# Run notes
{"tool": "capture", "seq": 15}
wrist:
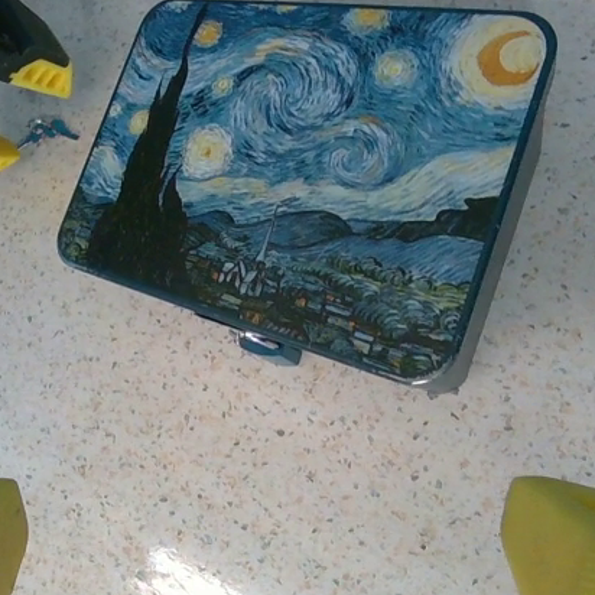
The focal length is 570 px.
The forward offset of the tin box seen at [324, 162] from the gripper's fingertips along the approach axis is 13.4 centimetres.
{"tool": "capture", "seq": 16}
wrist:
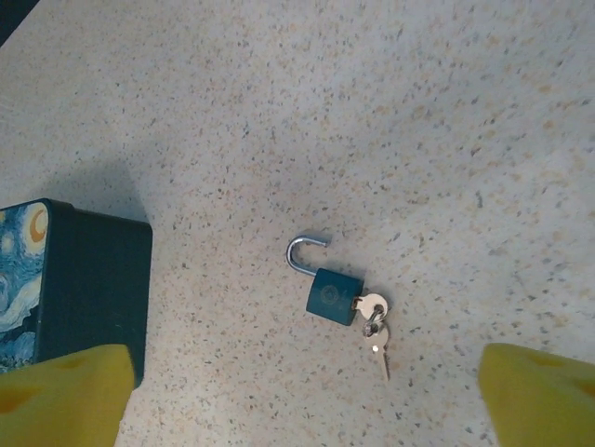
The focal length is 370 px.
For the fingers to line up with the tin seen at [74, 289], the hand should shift 13.9 centimetres to the left.
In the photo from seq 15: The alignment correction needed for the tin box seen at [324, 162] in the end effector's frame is 2.3 centimetres to the right and 2.6 centimetres up.
